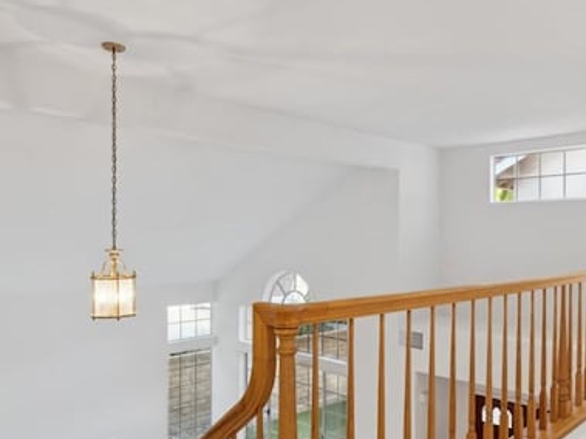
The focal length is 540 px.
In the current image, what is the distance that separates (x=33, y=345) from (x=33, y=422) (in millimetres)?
883

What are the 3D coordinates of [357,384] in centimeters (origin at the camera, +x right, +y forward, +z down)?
(77, 616, 194)

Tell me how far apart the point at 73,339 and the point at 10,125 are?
321 centimetres

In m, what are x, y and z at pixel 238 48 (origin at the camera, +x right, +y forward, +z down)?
(-0.30, 3.29, -1.00)

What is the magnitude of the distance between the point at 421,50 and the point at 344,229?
352cm

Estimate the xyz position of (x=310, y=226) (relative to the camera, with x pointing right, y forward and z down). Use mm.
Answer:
(238, 6939, 95)

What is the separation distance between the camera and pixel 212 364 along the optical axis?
8.68 metres

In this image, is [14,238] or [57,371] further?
[57,371]

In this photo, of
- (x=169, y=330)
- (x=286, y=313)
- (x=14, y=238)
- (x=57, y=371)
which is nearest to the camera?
(x=286, y=313)

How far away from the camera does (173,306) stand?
831cm

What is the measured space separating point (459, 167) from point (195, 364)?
5.04 metres

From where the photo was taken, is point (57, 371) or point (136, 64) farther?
point (57, 371)

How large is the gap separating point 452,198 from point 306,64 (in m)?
3.53

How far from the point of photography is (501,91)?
3983 millimetres

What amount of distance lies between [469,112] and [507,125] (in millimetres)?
725

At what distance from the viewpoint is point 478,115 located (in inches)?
186

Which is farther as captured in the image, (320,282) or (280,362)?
(320,282)

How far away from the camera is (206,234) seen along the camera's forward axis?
673 cm

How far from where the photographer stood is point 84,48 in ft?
11.2

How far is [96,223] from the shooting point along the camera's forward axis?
18.2ft

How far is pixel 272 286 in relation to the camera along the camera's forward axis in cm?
767

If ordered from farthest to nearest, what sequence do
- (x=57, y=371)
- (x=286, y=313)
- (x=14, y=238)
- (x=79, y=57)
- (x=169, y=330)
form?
1. (x=169, y=330)
2. (x=57, y=371)
3. (x=14, y=238)
4. (x=79, y=57)
5. (x=286, y=313)

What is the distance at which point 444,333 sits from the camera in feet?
17.4
